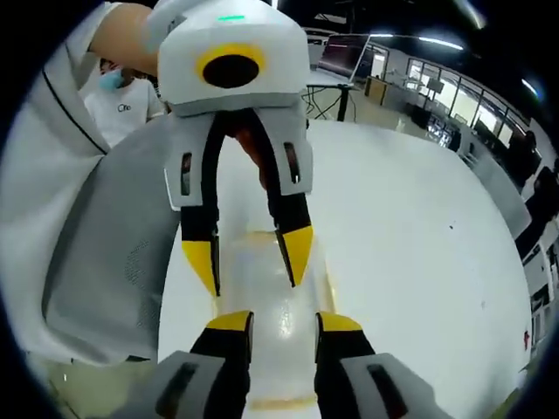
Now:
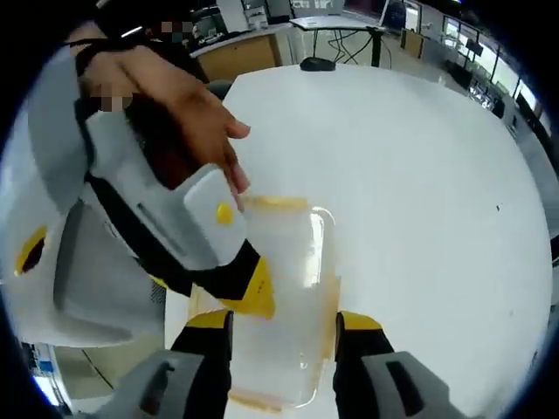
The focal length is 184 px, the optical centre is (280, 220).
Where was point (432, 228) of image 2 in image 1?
[394, 252]
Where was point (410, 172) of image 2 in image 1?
[372, 211]
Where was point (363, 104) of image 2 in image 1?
[332, 156]
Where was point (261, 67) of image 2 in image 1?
hidden
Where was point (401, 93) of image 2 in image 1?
[364, 144]
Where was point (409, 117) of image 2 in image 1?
[370, 165]
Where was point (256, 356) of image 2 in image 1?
[258, 373]
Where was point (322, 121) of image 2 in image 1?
hidden
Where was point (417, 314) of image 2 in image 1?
[392, 319]
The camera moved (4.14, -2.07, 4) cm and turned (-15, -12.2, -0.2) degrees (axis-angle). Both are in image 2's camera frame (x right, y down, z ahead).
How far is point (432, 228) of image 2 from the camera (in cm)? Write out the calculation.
Same point in image 1: (394, 252)
Lens distortion: too large to triangulate
Depth ≈ 18.7 cm
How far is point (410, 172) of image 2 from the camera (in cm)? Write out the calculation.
Same point in image 1: (372, 211)
Lens distortion: too large to triangulate
Depth ≈ 22.2 cm
